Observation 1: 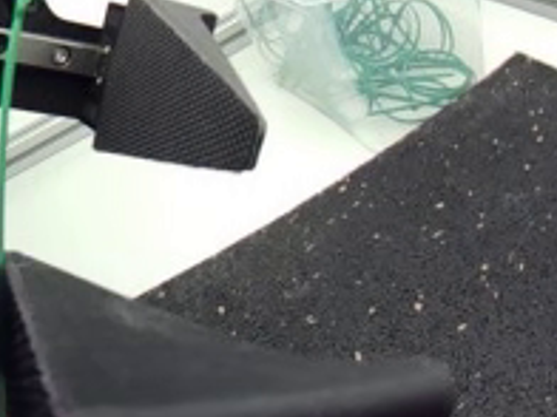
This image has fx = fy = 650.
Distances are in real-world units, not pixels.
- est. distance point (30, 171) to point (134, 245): 0.27 meters
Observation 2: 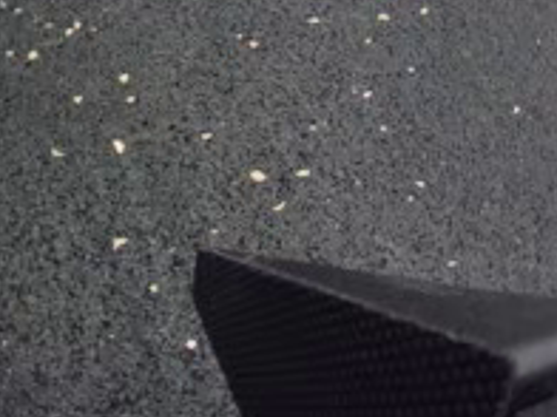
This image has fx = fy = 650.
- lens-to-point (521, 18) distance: 0.34 meters
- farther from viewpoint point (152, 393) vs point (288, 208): point (288, 208)
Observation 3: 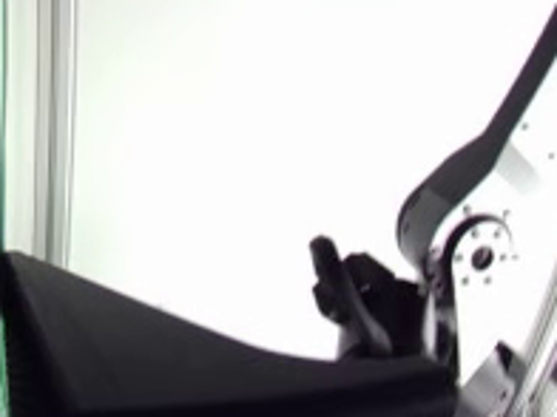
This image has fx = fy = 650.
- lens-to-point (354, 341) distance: 0.32 meters
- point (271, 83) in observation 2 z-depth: 0.29 meters
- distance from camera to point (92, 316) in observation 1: 0.07 meters
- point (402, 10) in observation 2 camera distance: 0.32 meters
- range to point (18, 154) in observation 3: 0.62 meters
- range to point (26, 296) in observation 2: 0.23 meters
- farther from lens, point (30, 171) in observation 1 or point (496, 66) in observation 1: point (30, 171) in observation 1
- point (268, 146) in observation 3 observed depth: 0.79 meters
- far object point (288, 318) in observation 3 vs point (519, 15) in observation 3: point (288, 318) in observation 3
